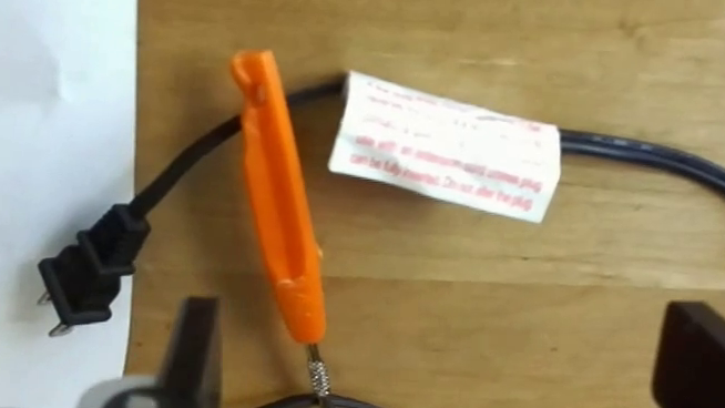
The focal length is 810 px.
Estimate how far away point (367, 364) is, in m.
0.310
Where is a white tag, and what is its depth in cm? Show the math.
Position in the image: (470, 155)
Endpoints: (342, 121), (557, 178)
Size in the image = √((557 − 342)² + (178 − 121)²) = 222 px
Real size ≈ 6.5 cm
Depth = focal length × real size ÷ size in the image = 810 × 6.5 ÷ 222 = 23.7 cm
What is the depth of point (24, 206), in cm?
26.3
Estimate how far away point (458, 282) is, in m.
0.289
